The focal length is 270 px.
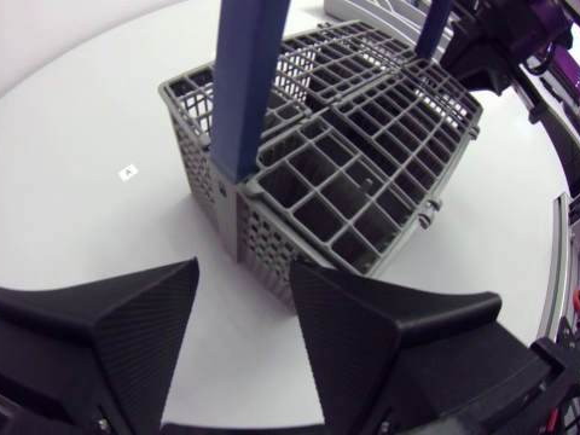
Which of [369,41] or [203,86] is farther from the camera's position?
[369,41]

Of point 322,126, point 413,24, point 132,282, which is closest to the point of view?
point 132,282

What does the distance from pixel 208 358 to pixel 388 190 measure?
165mm

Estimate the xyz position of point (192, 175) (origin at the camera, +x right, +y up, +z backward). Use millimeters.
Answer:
(-71, 30, -190)

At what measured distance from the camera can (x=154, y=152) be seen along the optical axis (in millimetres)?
247

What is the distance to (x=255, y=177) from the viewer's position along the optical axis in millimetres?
120

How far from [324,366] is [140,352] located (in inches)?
2.25

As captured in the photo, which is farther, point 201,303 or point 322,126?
point 201,303

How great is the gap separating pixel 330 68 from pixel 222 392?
240 mm

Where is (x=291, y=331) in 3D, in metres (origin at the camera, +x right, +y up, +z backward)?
(0.004, -0.088, -0.198)

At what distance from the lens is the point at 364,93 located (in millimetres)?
151

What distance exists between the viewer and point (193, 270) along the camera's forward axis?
0.339ft

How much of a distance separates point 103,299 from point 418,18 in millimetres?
826

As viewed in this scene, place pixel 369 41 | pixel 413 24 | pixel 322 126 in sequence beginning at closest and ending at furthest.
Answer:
pixel 322 126
pixel 369 41
pixel 413 24

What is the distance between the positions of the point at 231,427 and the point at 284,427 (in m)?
0.039

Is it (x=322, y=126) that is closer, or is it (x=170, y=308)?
(x=170, y=308)

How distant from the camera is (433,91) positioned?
6.78 inches

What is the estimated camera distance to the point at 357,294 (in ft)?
0.221

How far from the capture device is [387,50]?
19.0 centimetres

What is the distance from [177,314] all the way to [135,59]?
1.323 ft

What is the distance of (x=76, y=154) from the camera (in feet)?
0.752

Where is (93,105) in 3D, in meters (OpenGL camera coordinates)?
(-0.247, 0.142, -0.263)

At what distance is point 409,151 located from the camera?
134 mm
